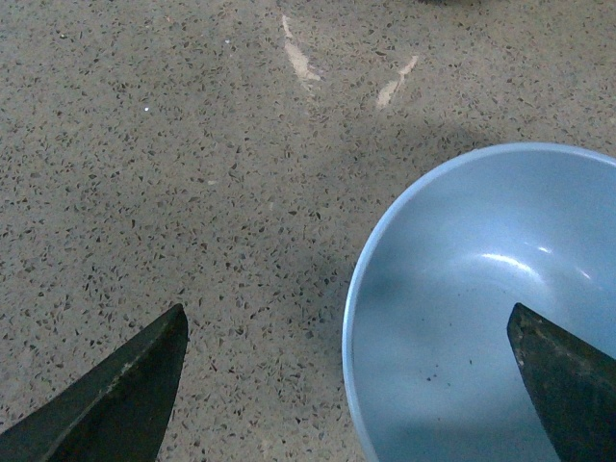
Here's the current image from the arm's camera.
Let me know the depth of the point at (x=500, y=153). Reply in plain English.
The depth is 0.119 metres.
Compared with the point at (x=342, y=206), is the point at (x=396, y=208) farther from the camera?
No
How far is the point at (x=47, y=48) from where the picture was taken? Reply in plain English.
That's 0.193 metres.
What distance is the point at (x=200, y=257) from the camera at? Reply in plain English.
The camera is 0.167 metres from the point at (x=200, y=257).
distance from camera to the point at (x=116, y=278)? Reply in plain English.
I'd estimate 0.162 metres.
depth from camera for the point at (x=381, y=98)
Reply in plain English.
0.194 metres or so.
